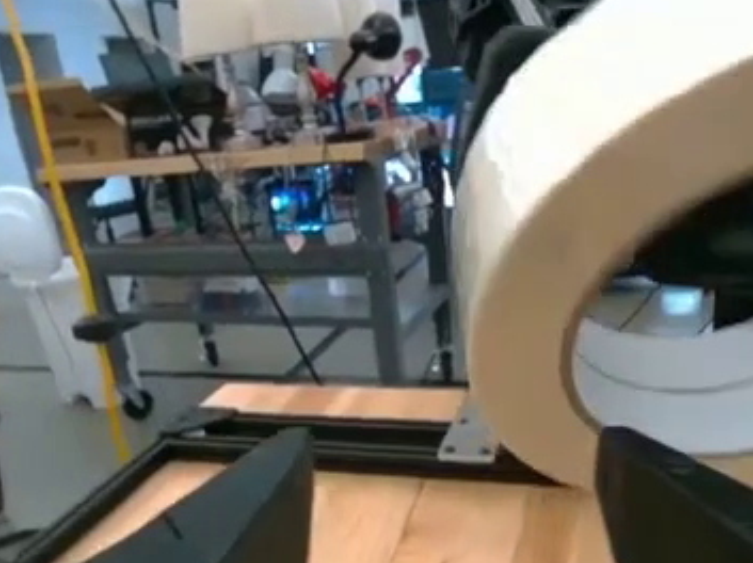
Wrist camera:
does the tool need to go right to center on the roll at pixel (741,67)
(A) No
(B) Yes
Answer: (B)
